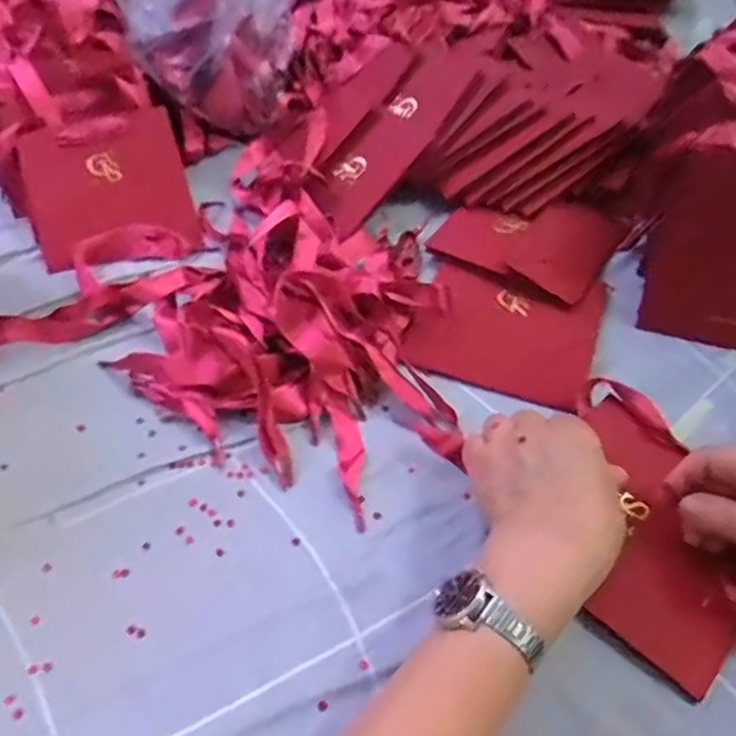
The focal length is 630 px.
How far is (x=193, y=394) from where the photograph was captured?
0.458m

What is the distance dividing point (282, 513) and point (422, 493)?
94mm

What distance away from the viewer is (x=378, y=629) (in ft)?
1.205

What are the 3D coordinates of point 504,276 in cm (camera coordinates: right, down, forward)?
(11.3, -7.6, 52.4)

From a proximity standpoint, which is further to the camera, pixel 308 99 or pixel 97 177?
pixel 308 99

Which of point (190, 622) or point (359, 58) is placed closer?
point (190, 622)

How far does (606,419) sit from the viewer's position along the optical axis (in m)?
0.449

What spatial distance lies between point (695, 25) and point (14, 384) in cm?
100.0

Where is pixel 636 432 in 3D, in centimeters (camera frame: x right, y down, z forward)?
(18.7, 4.5, 43.9)

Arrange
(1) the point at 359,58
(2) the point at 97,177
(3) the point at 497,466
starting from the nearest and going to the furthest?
1. (3) the point at 497,466
2. (2) the point at 97,177
3. (1) the point at 359,58

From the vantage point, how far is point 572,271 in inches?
20.36

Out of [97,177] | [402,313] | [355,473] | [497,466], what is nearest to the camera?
[497,466]

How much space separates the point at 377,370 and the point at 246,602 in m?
0.179

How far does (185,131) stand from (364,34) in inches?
8.66

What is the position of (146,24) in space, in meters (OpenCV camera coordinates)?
(-0.214, -0.332, 0.608)

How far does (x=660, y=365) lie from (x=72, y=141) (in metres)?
0.558

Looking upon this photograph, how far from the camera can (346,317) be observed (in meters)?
0.481

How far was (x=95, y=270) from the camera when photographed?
1.829ft

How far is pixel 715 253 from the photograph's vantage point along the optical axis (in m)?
0.639

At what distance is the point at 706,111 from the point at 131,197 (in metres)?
0.536

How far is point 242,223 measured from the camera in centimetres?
59.4

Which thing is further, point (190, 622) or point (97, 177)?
point (97, 177)

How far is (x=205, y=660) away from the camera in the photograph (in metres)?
0.363
